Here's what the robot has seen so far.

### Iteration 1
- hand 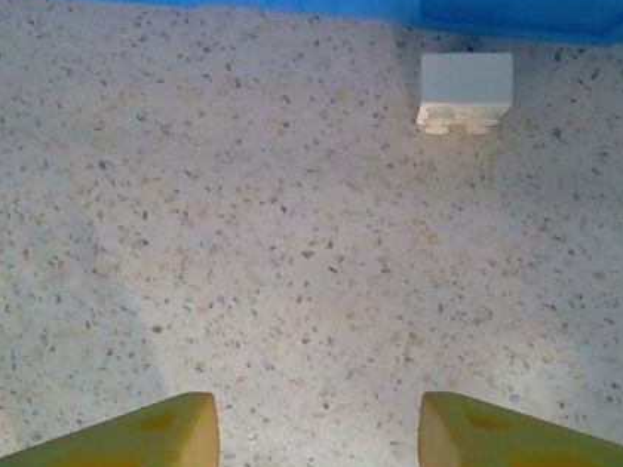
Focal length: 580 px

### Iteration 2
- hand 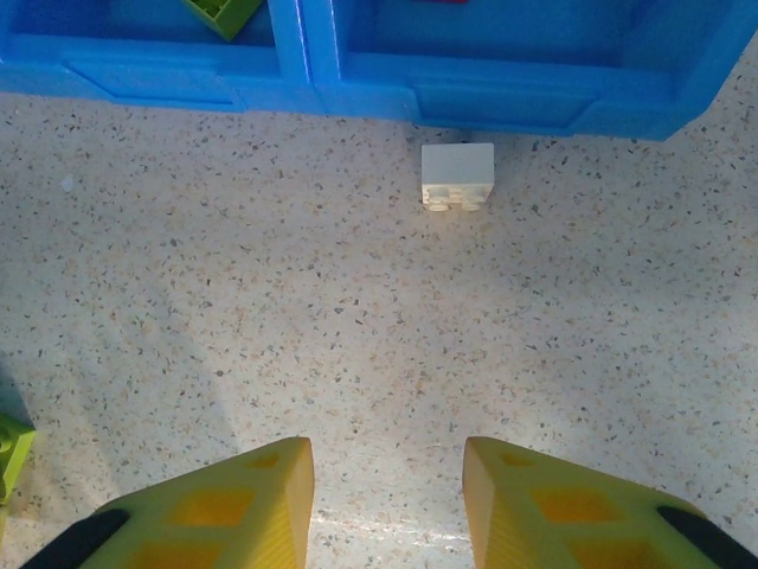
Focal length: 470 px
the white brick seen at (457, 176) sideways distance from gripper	3.2 cm right
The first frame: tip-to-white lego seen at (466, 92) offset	5.3 cm right, then 1.8 cm up, then 13.3 cm forward
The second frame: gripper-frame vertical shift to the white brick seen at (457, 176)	2.7 cm up
